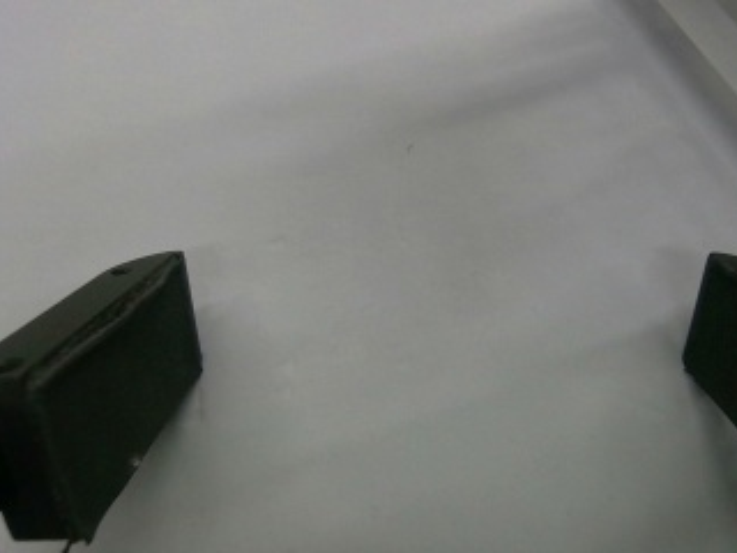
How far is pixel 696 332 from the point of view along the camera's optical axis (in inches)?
3.49

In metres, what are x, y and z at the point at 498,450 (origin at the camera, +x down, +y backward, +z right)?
(0.040, -0.112, 0.030)

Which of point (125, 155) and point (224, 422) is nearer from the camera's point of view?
point (224, 422)

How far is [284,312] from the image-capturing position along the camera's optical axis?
5.07 inches

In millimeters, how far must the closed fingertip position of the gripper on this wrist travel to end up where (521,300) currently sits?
23

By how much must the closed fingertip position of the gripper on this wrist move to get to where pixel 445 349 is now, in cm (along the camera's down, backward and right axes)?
(1.0, -0.9, 0.0)

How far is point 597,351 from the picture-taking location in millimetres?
96

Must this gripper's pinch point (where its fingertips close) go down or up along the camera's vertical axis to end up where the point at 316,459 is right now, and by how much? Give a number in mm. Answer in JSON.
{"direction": "down", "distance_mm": 28}

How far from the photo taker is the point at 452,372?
0.119 metres

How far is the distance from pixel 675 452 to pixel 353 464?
62mm

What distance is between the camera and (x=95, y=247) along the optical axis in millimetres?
122

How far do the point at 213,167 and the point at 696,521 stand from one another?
0.141 meters

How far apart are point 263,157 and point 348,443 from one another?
0.276 ft

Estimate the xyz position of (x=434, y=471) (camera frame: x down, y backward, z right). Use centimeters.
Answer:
(4.4, -11.2, 1.5)

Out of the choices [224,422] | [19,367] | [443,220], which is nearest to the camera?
[19,367]

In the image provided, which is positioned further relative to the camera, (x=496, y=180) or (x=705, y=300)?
(x=496, y=180)

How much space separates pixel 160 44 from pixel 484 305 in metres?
0.133

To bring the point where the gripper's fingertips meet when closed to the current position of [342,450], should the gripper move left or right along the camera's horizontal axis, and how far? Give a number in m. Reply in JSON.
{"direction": "left", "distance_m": 0.024}

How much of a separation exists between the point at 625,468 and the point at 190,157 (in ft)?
0.442

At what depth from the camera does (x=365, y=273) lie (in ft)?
0.429

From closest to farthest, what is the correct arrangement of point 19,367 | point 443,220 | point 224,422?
1. point 19,367
2. point 224,422
3. point 443,220

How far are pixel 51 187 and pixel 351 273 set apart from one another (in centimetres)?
8.9

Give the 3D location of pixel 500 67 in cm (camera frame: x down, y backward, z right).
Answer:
(-6.4, -15.1, 4.1)

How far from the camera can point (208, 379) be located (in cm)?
10.0

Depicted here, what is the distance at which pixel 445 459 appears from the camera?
113 millimetres

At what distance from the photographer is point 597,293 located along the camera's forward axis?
113mm

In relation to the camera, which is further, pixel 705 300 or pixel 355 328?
pixel 355 328
